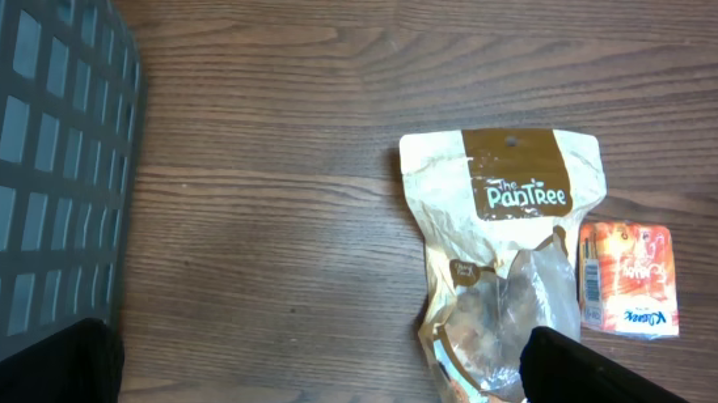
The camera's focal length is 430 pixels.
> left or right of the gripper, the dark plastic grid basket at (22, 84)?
Left.
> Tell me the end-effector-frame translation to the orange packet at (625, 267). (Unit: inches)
Move the gripper 8.4 inches right, 4.0 inches down and 6.7 inches forward.
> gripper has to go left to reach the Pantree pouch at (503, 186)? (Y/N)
N
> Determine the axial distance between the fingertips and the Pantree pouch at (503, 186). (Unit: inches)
7.3 inches more.
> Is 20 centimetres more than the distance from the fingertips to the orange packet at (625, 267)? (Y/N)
N
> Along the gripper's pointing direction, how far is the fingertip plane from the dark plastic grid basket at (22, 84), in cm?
Around 10.7 centimetres forward.
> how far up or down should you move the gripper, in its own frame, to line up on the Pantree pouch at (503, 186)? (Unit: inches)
Go 1.8 inches down.
